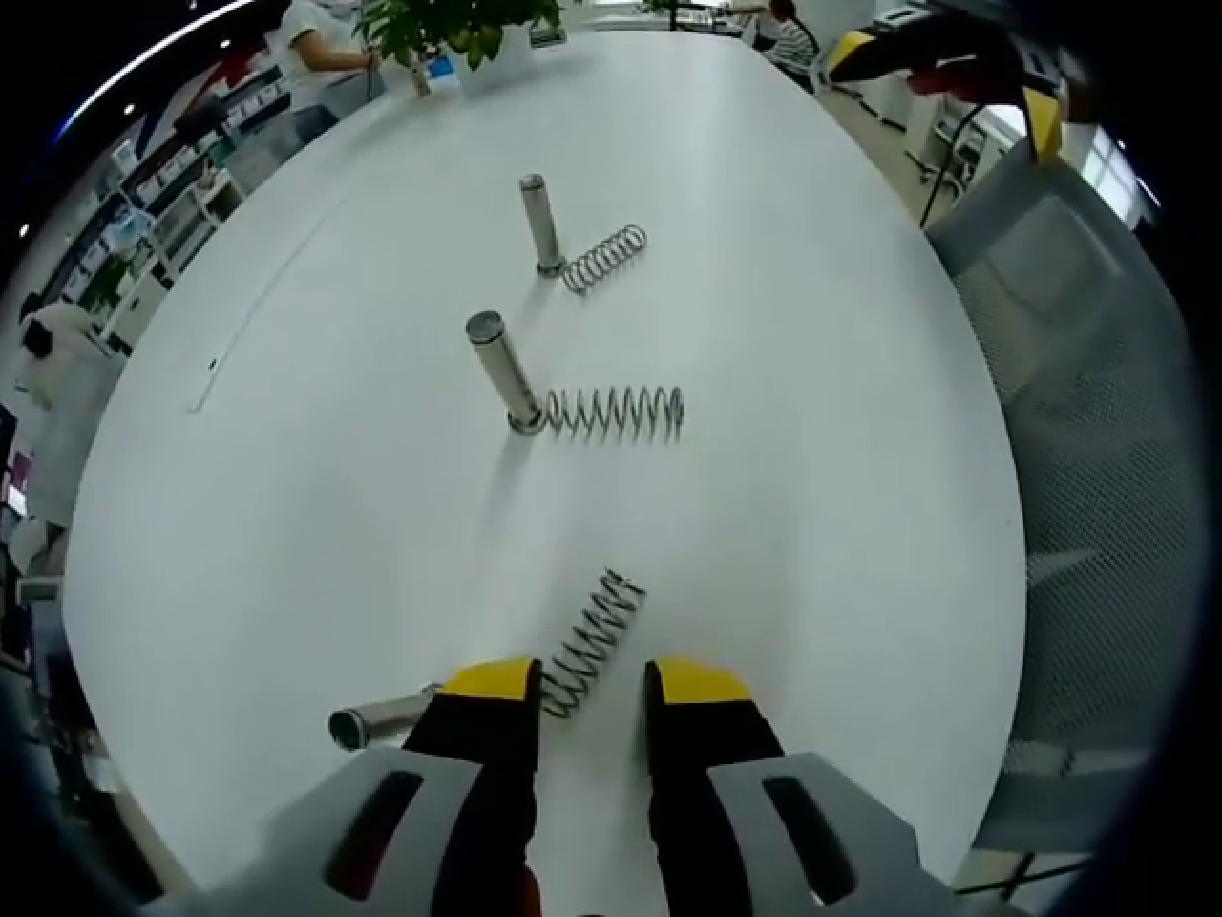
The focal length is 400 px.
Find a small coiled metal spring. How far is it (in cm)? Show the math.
Location: (625, 409)
Edges: (547, 409), (682, 409)
Apparent span = 682 - 547 = 135 px
Actual span ≈ 5.5 cm
Distance = focal length × actual span / apparent span = 400 × 5.5 / 135 = 16.3 cm
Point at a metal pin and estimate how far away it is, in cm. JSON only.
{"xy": [485, 329], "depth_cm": 11.1}
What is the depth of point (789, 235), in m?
0.199
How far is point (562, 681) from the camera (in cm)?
12.6
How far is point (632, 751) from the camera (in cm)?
11.5
